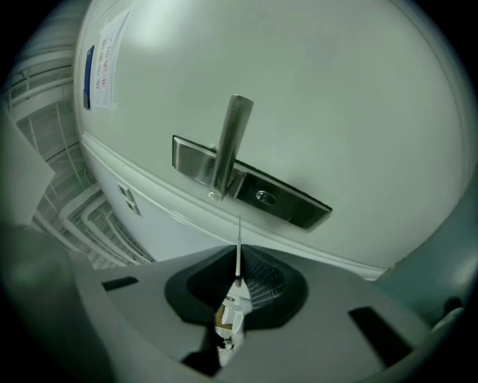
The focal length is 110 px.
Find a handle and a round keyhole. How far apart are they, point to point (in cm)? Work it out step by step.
Handle: pixel (228, 146), depth ≈ 11.4 cm
Round keyhole: pixel (263, 196), depth ≈ 19.9 cm
Offset across the image ≈ 7.9 cm
Depth offset = 19.9 − 11.4 = 8.5 cm
Distance = √(offset across the image² + depth offset²) = √(7.9² + 8.5²) = 11.6 cm
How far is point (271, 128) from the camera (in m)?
0.142
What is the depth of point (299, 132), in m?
0.134
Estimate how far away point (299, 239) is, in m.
0.254
